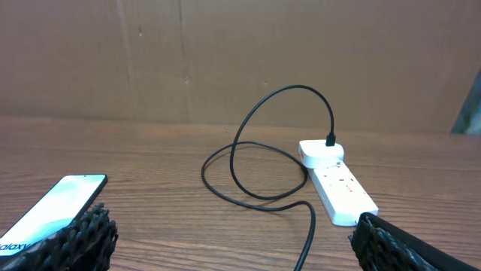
Query: Longest visible extent of the white adapter block at (x=319, y=155)?
Result: About 7.1 centimetres.
